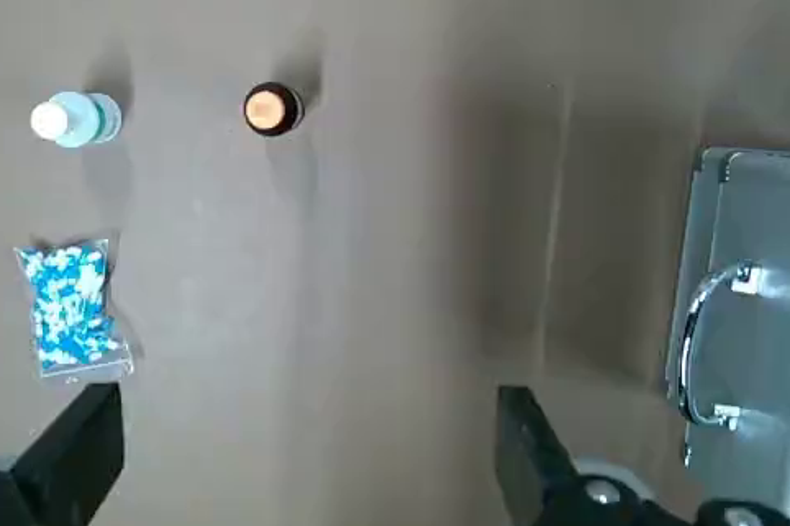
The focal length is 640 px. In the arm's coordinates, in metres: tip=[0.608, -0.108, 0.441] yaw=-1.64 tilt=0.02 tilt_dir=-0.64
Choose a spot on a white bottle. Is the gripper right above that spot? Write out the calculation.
White bottle: pixel (72, 118)
Spot straight below the gripper: (339, 193)
Error right in the image ≈ -0.212 m
Error up in the image ≈ 0.070 m
Image right, in the arm's axes = (cos(yaw), sin(yaw)) = (cos(-1.64), sin(-1.64)) = (-0.069, -0.998)
Image up, in the arm's axes = (-sin(yaw), cos(yaw)) = (0.998, -0.069)
Move = error right × image right + error up × image up = -0.212 × (-0.069, -0.998) + 0.070 × (0.998, -0.069) = (0.084, 0.207) m
Goal = tip + move = (0.608, -0.108) + (0.084, 0.207) = (0.692, 0.099) m
Length of the move = √(0.084² + 0.207²) = 0.223 m
Lined up (within 0.02 m)? 0.223 ≥ 0.02, so no
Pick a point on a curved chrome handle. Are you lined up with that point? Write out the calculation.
Curved chrome handle: pixel (743, 274)
Spot straight below the gripper: (339, 193)
Error right in the image ≈ 0.268 m
Error up in the image ≈ -0.035 m
Image right, in the arm's axes = (cos(yaw), sin(yaw)) = (cos(-1.64), sin(-1.64)) = (-0.069, -0.998)
Image up, in the arm's axes = (-sin(yaw), cos(yaw)) = (0.998, -0.069)
Move = error right × image right + error up × image up = 0.268 × (-0.069, -0.998) + (-0.035) × (0.998, -0.069) = (-0.053, -0.265) m
Goal = tip + move = (0.608, -0.108) + (-0.053, -0.265) = (0.555, -0.373) m
Length of the move = √((-0.053)² + (-0.265)²) = 0.270 m
Lined up (within 0.02 m)? 0.270 ≥ 0.02, so no
